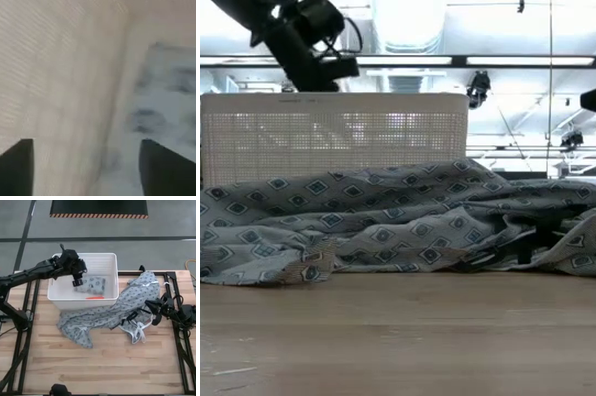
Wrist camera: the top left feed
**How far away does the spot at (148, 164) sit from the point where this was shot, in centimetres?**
Depth: 9.7 cm.

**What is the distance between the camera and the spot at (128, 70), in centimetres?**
I'd say 32.7 cm.

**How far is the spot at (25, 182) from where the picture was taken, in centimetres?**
Looks like 8.6 cm.

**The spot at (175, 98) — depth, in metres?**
About 0.288 m from the camera.

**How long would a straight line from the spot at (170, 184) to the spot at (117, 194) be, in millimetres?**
My estimate is 204 mm.

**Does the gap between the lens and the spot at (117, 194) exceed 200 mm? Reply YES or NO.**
YES.

